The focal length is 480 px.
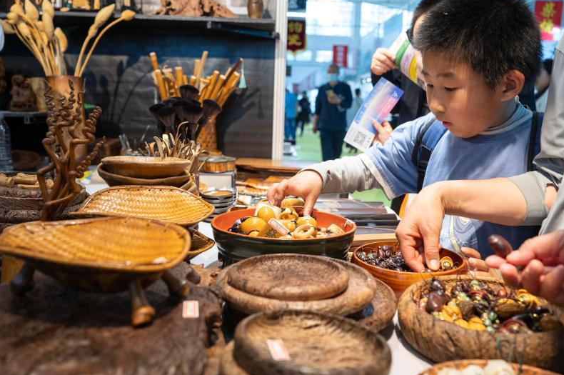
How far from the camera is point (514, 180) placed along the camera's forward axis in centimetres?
123

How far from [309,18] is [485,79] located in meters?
15.1

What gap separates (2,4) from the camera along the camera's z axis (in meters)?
3.20

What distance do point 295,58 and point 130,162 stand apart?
48.7 ft

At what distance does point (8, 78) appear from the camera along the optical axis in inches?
128

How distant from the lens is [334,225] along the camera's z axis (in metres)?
1.22

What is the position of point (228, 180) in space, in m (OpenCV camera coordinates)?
(-0.26, -0.04, 2.37)

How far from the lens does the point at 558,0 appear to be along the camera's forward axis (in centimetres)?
692

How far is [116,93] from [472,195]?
2.86 metres

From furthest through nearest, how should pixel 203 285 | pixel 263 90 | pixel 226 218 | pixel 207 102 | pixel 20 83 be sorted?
pixel 263 90
pixel 20 83
pixel 207 102
pixel 226 218
pixel 203 285

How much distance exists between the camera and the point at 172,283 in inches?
30.4

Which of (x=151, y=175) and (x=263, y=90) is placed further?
(x=263, y=90)

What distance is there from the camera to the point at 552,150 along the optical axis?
112 cm

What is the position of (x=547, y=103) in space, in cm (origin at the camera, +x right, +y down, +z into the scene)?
(64, -20, 114)

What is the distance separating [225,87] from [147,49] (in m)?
0.72

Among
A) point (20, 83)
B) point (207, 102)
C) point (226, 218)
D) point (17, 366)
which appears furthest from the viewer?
point (20, 83)

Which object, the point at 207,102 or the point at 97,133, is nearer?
the point at 207,102

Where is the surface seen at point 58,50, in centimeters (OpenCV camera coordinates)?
(-135, -83, 285)

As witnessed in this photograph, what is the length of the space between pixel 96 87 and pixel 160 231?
2.88 metres

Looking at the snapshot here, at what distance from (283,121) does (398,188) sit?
1.97 meters

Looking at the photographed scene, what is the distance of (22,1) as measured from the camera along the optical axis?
3205 mm

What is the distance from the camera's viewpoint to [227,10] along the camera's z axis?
315cm

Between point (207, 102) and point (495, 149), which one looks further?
point (207, 102)
